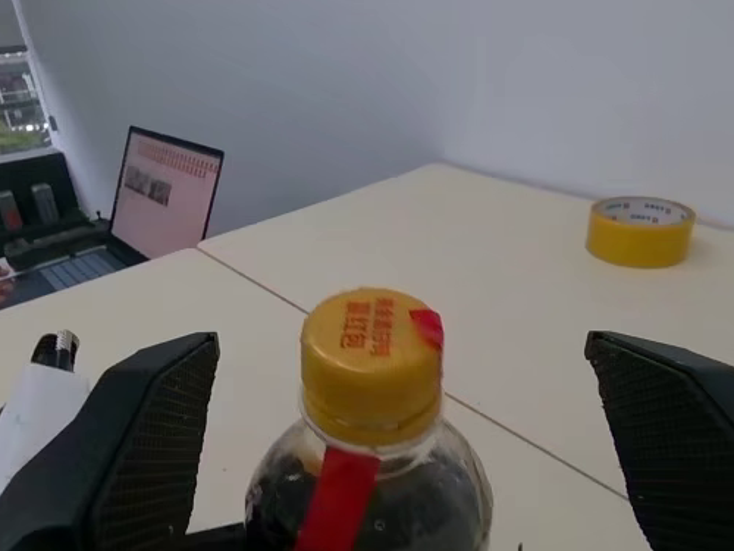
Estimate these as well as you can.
Operator: how far away is the cap at (369, 359) from the surface at (112, 420)
(in m)
Robot: Roughly 0.046 metres
Operator: how far away is the surface at (269, 307) from the surface at (216, 178)
(in m)
Robot: Roughly 0.426 metres
Operator: how far away is the surface at (187, 371) from the surface at (684, 385)
(in m)
Robot: Roughly 0.070 metres
Operator: how far away is the surface at (336, 409) from the surface at (344, 437)
(in m)
Robot: Roughly 0.007 metres
Operator: Along the viewing direction, how far away is the cap at (369, 359) (m)?
Robot: Roughly 0.101 metres
